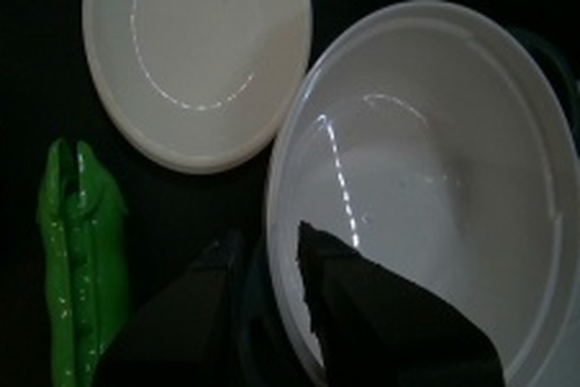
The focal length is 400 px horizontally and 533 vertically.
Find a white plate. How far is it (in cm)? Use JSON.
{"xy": [198, 1], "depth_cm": 17.6}
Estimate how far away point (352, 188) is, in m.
0.179
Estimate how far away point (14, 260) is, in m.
0.169
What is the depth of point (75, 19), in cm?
17.5
